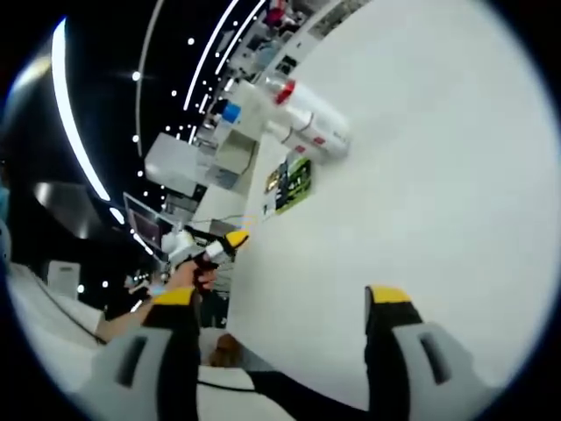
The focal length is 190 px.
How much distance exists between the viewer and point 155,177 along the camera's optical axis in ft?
12.878

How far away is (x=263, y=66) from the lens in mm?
3174

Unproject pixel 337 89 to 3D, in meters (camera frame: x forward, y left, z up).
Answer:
(0.352, -0.131, 0.281)

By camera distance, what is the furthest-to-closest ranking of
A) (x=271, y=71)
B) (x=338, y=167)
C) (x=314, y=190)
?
(x=271, y=71), (x=314, y=190), (x=338, y=167)

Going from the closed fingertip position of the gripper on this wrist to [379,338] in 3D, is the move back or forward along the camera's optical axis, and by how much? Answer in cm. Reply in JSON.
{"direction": "back", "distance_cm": 6.6}

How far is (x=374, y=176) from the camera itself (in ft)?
0.680

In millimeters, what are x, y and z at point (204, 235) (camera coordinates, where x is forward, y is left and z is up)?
(782, 351, -124)

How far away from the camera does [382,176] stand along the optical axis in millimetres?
196

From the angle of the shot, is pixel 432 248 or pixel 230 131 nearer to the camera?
pixel 432 248

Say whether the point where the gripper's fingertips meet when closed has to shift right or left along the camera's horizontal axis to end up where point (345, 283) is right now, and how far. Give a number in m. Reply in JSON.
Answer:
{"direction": "right", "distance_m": 0.064}

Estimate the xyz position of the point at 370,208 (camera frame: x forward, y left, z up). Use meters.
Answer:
(0.200, -0.105, 0.000)

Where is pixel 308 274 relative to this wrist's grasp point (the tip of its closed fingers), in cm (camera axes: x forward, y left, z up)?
(12.4, -2.7, -4.1)

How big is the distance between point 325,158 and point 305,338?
288mm

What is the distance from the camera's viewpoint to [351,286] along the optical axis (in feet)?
0.605

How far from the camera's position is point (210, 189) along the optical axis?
6.717ft

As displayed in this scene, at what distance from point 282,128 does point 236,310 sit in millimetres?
427

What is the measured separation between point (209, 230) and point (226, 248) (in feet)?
5.628

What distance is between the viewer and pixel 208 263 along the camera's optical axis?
347mm

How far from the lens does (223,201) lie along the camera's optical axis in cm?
206.9

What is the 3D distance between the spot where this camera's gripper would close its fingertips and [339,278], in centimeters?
9.9

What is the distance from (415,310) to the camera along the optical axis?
0.067 m

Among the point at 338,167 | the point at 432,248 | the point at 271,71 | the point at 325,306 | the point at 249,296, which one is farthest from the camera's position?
the point at 271,71

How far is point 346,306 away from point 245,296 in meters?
0.281

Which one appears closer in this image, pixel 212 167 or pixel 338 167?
pixel 338 167

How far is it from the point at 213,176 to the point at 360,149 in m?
4.284

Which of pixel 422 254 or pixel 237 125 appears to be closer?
pixel 422 254

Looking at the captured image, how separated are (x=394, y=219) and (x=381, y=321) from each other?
130 millimetres
